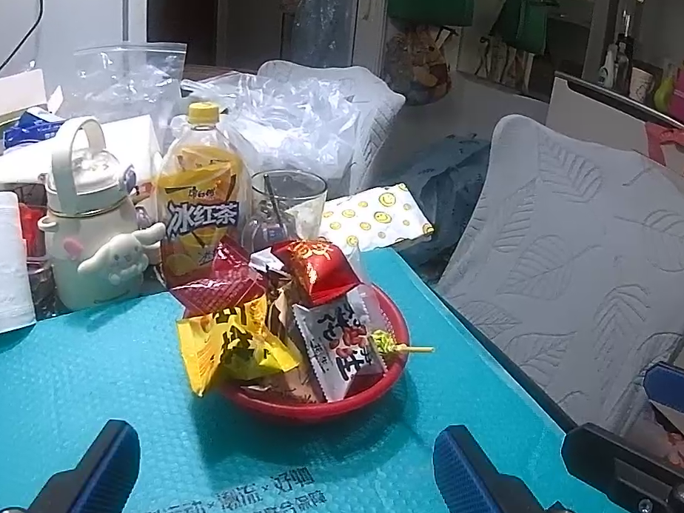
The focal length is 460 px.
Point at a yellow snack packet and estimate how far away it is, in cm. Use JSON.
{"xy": [232, 342], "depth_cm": 28.6}
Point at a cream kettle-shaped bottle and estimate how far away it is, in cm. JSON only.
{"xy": [97, 245], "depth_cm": 39.0}
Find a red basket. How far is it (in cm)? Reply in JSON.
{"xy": [266, 406], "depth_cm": 29.6}
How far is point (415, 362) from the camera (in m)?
0.414
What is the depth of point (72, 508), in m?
0.081
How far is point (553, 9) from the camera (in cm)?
180.9
